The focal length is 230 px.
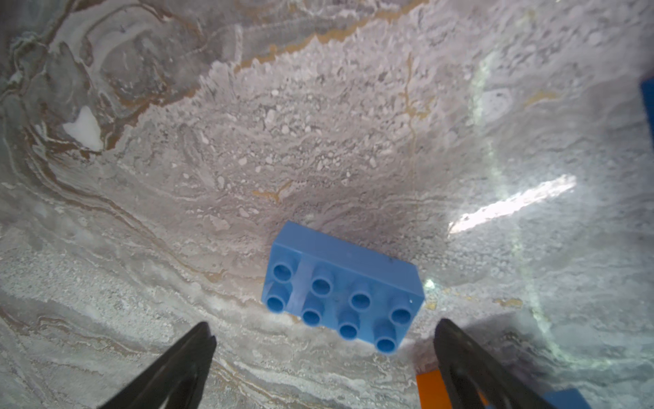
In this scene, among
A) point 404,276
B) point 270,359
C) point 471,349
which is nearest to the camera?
point 471,349

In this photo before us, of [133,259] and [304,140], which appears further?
[133,259]

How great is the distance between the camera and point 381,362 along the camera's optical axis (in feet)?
0.427

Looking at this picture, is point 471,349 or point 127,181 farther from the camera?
point 127,181

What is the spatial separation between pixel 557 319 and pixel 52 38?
249 millimetres

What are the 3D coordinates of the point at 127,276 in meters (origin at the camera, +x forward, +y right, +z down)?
(0.142, -0.122, 0.044)

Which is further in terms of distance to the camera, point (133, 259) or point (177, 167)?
point (133, 259)

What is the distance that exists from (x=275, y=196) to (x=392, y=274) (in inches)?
2.39

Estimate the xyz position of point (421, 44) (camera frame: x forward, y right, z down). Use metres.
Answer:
(0.077, 0.033, -0.049)

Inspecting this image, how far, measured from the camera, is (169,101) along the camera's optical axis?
9.9cm

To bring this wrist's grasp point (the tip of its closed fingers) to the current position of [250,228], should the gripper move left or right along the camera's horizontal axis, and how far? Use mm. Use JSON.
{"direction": "left", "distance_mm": 37}

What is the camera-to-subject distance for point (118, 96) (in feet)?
0.335

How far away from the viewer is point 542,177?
85 mm

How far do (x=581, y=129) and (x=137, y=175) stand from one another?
0.608 ft

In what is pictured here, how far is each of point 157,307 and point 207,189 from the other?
0.093 m

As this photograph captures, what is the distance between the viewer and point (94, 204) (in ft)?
0.414

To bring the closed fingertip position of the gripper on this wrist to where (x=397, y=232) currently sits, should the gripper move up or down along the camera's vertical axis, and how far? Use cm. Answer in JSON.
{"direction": "up", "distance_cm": 3.7}

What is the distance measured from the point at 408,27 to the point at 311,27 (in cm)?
3.3

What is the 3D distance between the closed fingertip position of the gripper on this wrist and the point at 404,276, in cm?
3.9

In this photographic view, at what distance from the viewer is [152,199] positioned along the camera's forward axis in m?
0.118

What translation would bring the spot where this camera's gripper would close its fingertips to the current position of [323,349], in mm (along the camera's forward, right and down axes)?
(39, -1, 31)

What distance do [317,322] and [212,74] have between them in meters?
0.104

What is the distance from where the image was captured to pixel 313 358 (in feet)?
0.455

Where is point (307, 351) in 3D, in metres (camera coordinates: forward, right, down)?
(0.137, -0.010, 0.084)

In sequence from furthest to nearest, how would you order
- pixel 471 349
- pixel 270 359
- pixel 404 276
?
pixel 270 359, pixel 404 276, pixel 471 349

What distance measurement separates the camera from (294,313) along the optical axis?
10.2 centimetres

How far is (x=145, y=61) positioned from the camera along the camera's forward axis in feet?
0.311
